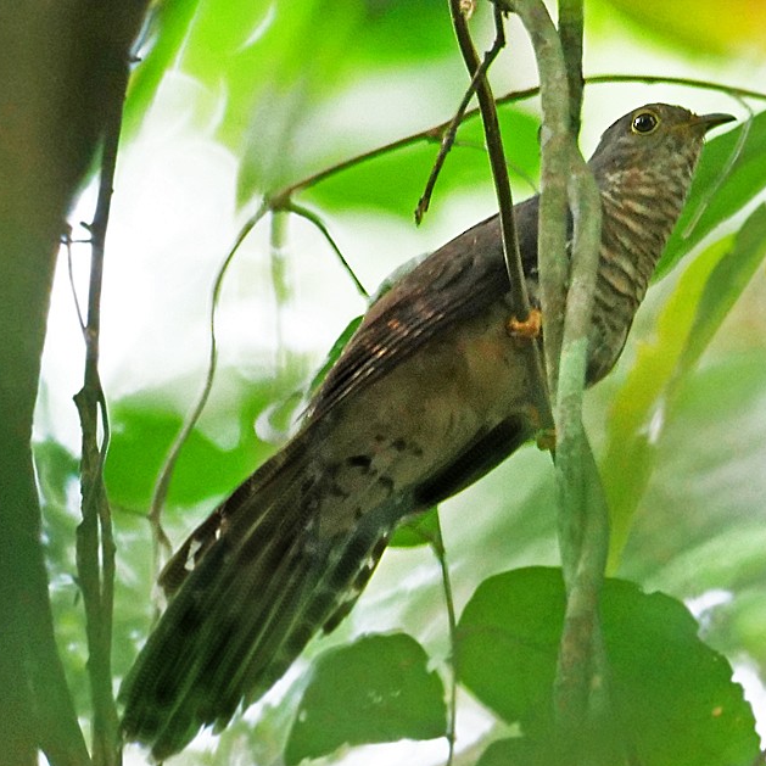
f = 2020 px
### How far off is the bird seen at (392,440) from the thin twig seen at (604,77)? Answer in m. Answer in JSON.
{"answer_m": 0.173}

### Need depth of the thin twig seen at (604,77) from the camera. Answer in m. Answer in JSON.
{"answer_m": 0.625}

